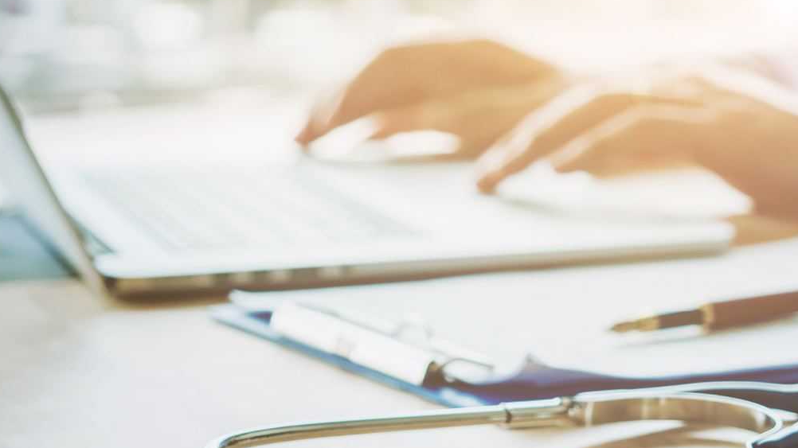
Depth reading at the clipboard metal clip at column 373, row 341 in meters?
~0.543 meters
